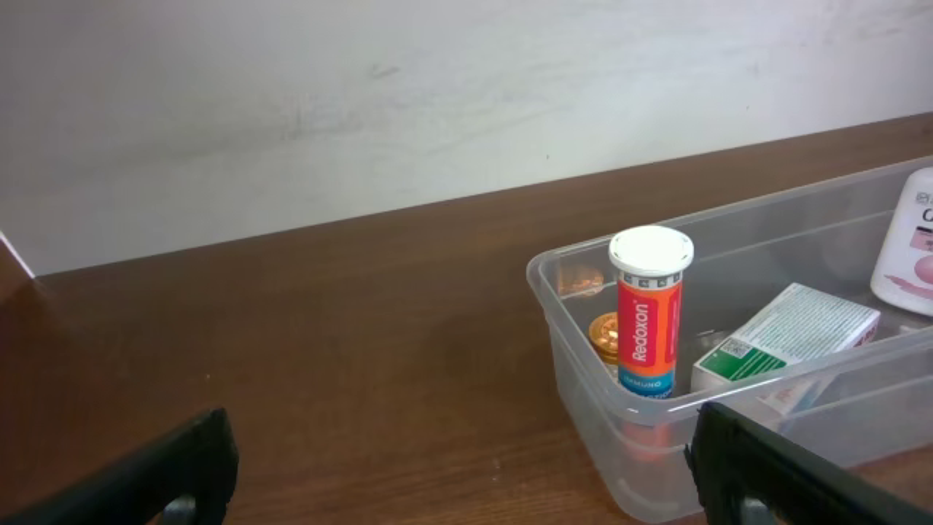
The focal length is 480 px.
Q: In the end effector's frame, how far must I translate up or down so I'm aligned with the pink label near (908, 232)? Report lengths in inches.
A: Down 1.8 in.
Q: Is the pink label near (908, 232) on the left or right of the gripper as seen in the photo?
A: Right.
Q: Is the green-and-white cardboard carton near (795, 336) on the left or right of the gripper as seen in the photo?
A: Right.
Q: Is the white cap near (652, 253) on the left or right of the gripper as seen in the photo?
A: Right.
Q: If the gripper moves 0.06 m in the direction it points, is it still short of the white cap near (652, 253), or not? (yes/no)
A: Yes.
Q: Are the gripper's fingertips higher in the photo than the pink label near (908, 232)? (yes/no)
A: No.
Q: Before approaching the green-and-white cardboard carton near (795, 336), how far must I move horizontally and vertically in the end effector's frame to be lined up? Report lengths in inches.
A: Right 8.1 in; down 3.8 in.
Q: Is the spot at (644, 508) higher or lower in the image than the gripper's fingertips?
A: Lower.
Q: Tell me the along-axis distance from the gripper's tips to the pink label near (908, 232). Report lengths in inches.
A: 8.6 in.
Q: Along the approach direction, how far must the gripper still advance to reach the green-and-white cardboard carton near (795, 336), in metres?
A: 0.174 m.
